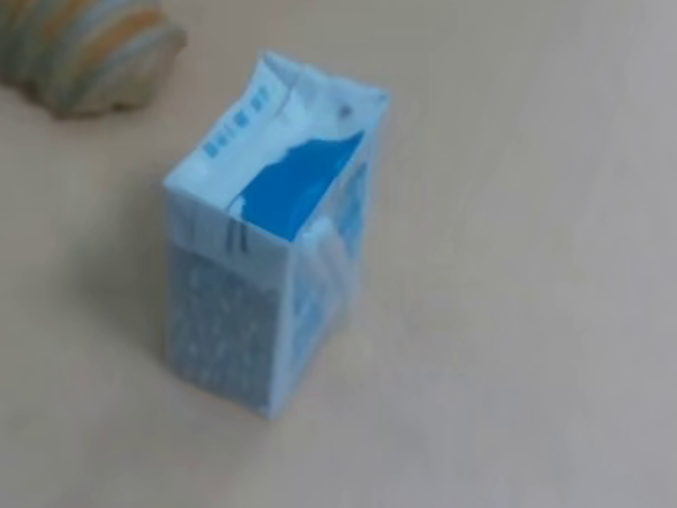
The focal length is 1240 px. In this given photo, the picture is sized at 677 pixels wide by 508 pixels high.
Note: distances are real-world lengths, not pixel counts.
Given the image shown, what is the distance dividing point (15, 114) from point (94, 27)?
51 millimetres

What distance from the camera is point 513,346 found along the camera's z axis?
1.380 ft

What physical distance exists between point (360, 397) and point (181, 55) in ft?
0.520

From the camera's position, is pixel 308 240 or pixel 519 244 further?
pixel 519 244

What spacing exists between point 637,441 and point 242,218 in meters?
0.164

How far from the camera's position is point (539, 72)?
48.9cm

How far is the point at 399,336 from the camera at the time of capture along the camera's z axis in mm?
419

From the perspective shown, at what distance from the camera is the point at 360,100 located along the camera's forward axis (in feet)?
1.125

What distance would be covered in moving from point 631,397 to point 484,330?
0.171 ft

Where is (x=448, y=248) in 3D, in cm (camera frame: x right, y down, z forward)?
(3.9, -0.2, 44.1)

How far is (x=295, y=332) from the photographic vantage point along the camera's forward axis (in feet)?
1.209

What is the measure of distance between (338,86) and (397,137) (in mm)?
123

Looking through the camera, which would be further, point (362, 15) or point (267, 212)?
point (362, 15)

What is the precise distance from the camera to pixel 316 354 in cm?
41.2

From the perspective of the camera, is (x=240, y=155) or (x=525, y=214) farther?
(x=525, y=214)

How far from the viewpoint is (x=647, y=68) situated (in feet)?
1.624

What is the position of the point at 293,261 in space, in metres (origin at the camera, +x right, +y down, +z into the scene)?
(-0.012, 0.002, 0.323)

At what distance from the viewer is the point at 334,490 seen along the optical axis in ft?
1.270

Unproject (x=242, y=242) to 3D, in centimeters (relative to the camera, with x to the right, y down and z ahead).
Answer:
(-2.5, -0.3, 32.5)

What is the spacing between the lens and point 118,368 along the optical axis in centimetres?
40.4

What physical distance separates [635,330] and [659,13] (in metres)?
0.153
